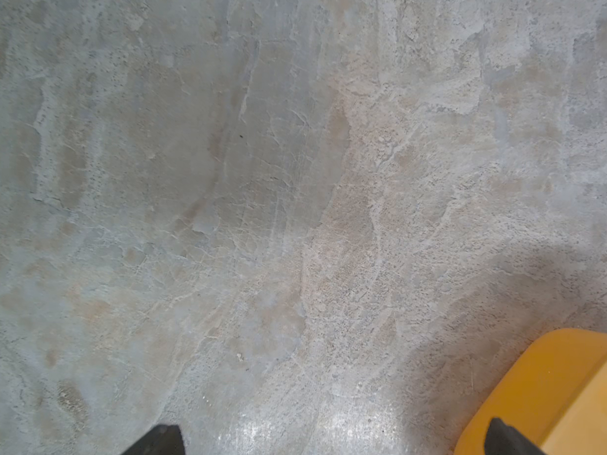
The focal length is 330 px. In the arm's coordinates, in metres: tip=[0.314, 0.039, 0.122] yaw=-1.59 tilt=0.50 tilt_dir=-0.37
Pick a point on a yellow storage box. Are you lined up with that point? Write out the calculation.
Yellow storage box: at (590, 375)
Where the gripper would land: (304, 334)
Offset right in the picture ≈ 0.134 m
Offset up in the picture ≈ -0.009 m
Picture right, in the arm's axes = (cos(yaw), sin(yaw)) = (cos(-1.59), sin(-1.59)) = (-0.019, -1.000)
Picture up, in the arm's axes = (-sin(yaw), cos(yaw)) = (1.000, -0.019)
Move = offset right × picture right + offset up × picture up = 0.134 × (-0.019, -1.000) + (-0.009) × (1.000, -0.019) = (-0.012, -0.134) m
Target = tip + move = (0.314, 0.039) + (-0.012, -0.134) = (0.302, -0.095) m
Distance to move = √((-0.012)² + (-0.134)²) = 0.135 m
Lined up (within 0.02 m)? 0.135 ≥ 0.02, so no
